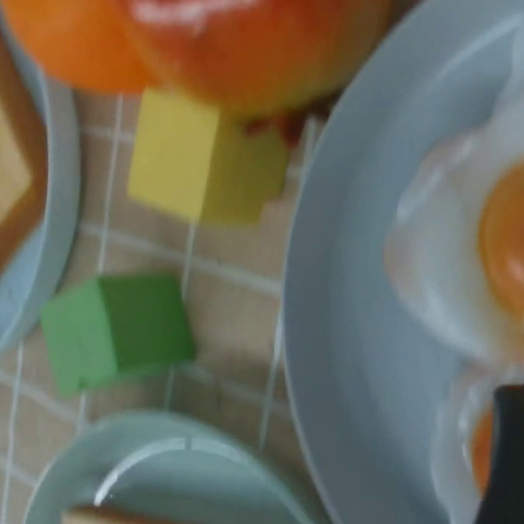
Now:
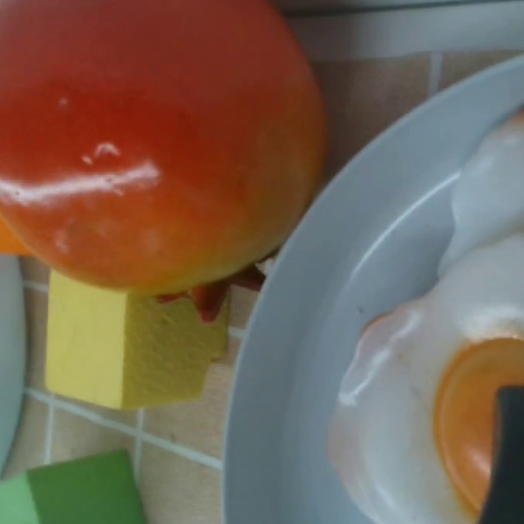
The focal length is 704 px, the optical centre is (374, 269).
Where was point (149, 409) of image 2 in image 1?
[201, 236]
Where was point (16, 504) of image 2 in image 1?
[90, 306]
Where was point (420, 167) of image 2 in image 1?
[485, 20]
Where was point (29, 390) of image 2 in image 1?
[82, 225]
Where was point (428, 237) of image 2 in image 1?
[485, 82]
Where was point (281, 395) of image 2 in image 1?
[338, 219]
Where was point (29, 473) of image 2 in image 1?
[99, 279]
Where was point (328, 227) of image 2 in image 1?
[397, 71]
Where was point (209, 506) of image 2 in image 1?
[256, 322]
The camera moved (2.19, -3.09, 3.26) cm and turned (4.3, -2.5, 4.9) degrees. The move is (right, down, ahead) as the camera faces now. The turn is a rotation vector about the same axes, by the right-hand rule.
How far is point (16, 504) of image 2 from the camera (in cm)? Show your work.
Match in image 1: (90, 306)
Lens distortion: small
With the camera's turn undone = (90, 306) rotated by (-4.3, 2.5, -4.9) degrees = (129, 381)
Parallax in y = 381 − 504 = -123 px
Pixels from centre = 381 − 269 = 112 px
Depth = (focal length × move down − pixels from centre × move ahead) ÷ parallax = (704 × (-3.09) − 112 × 3.26) ÷ (-123) = (-2175.36 − 365.12) ÷ (-123) = -2540.48 ÷ (-123) = 20.7 cm
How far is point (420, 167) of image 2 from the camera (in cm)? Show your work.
Match in image 1: (485, 20)
Lens distortion: small
With the camera's turn undone = (485, 20) rotated by (-4.3, 2.5, -4.9) degrees = (495, 67)
Parallax in y = 67 − 167 = -100 px
Pixels from centre = 67 − 269 = -202 px
Depth = (focal length × move down − pixels from centre × move ahead) ÷ parallax = (704 × (-3.09) − (-202) × 3.26) ÷ (-100) = (-2175.36 − (-658.52)) ÷ (-100) = -1516.84 ÷ (-100) = 15.2 cm
